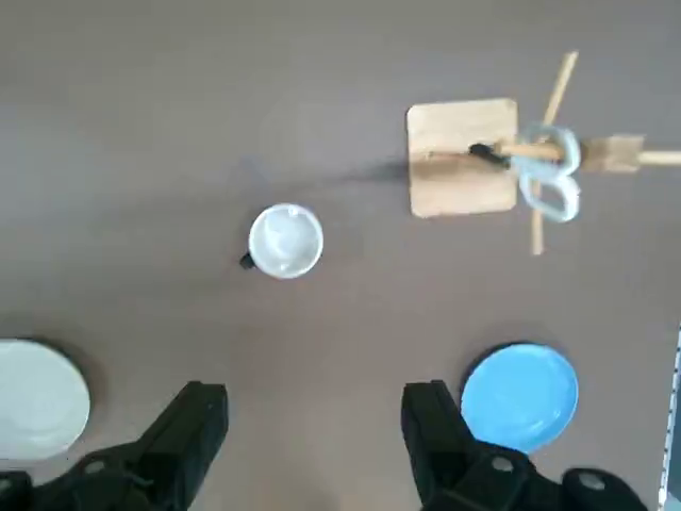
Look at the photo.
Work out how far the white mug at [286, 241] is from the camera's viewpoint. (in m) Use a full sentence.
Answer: The white mug at [286, 241] lies at roughly 0.619 metres from the camera.
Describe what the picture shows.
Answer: A gray surface seen from above holds a white mug, a white round dish, a blue round dish and a wooden stand with light blue-handled scissors hanging on it, with black gripper fingers at the bottom edge.
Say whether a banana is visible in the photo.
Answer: No, there isn't one.
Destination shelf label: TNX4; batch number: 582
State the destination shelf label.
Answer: TNX4
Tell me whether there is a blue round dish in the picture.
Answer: Yes, there is.
